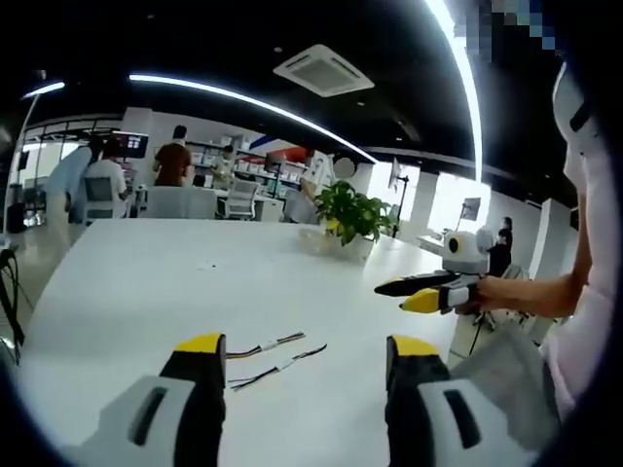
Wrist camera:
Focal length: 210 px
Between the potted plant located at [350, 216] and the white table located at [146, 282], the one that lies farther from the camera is the potted plant.
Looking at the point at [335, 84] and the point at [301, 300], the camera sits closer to the point at [301, 300].
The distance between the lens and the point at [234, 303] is 404 mm.
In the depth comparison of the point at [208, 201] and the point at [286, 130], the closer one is the point at [208, 201].
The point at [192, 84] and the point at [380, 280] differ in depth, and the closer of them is the point at [380, 280].
